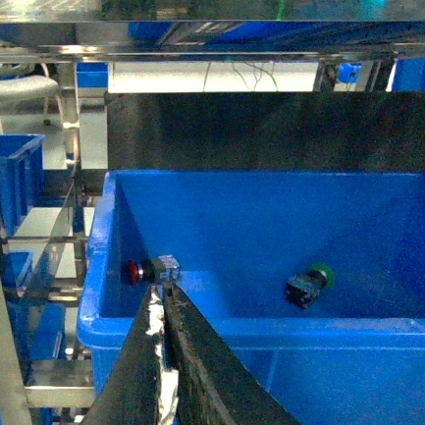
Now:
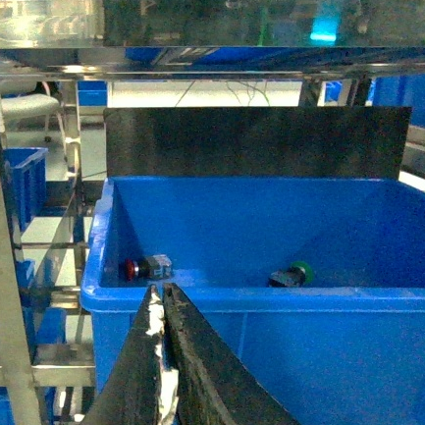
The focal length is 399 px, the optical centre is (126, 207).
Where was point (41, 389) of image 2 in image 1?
[36, 410]
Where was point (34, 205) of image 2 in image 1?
[31, 196]
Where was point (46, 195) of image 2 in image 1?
[44, 185]
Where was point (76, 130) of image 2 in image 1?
[74, 114]
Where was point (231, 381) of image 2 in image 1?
on the gripper
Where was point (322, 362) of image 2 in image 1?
[361, 400]
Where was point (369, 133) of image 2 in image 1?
[401, 122]
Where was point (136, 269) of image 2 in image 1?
[141, 272]
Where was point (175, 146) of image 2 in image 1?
[184, 137]
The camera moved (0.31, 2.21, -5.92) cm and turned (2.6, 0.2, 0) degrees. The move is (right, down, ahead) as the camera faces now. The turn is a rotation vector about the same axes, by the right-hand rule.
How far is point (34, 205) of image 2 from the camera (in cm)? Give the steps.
Same point in image 1: (31, 196)
Lens distortion: small
With the camera's turn undone = (31, 196) rotated by (-2.6, -0.2, 0) degrees = (30, 214)
Disparity in y = 214 - 205 = 9 px, too small to triangulate
Estimated depth ≈ 99.9 cm
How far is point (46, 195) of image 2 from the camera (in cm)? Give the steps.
Same point in image 1: (44, 185)
Lens distortion: small
With the camera's turn undone = (44, 185) rotated by (-2.6, -0.2, 0) degrees = (43, 203)
Disparity in y = 203 - 195 = 8 px, too small to triangulate
Estimated depth ≈ 112.4 cm
